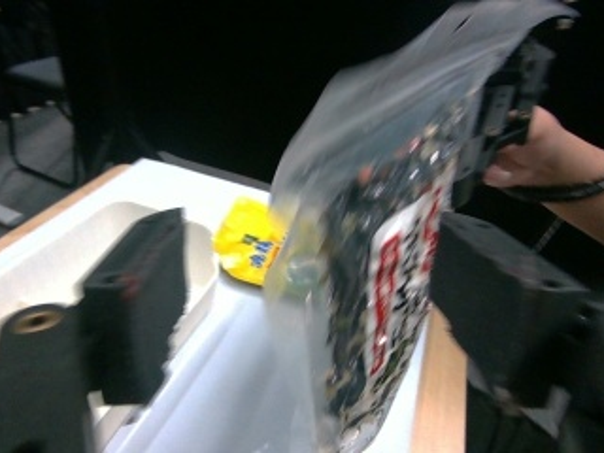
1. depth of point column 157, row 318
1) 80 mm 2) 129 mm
1)
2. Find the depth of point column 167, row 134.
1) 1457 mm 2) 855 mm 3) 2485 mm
1)
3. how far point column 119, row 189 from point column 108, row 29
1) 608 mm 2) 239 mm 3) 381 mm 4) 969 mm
4)
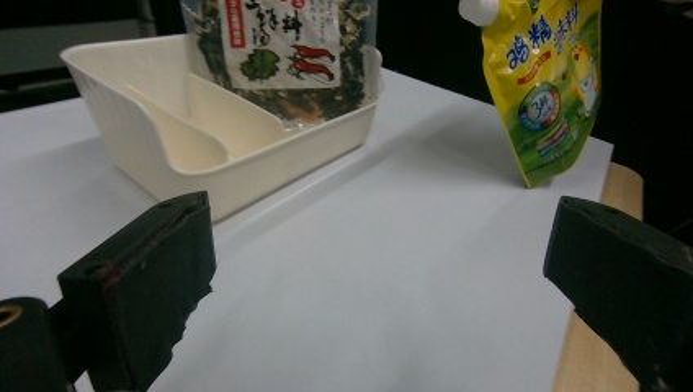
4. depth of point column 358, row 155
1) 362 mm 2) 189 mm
1)
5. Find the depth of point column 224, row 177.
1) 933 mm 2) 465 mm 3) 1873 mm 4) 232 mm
4)
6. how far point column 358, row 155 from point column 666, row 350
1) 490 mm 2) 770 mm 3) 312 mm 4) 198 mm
3)
